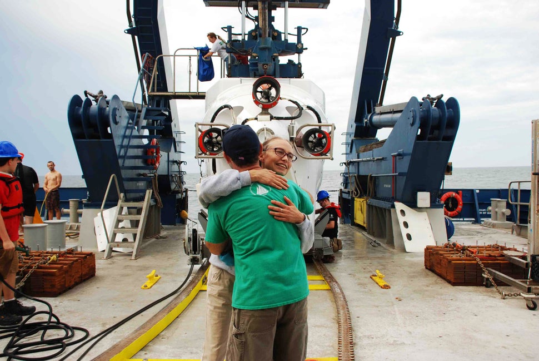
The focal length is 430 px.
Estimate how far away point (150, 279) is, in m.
6.121
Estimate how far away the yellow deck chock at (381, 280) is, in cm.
610.0
